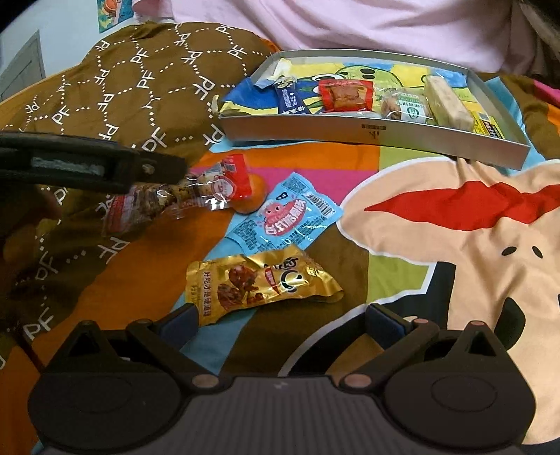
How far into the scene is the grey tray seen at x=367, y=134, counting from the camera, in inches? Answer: 9.0 in
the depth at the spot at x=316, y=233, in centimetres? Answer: 21.4 cm
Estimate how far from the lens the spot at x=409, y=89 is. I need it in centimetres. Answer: 29.7 cm
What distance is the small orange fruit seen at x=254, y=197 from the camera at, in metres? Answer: 0.215 m
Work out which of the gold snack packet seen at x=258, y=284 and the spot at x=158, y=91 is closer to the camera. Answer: the gold snack packet seen at x=258, y=284
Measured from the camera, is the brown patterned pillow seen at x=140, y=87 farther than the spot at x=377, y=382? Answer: yes
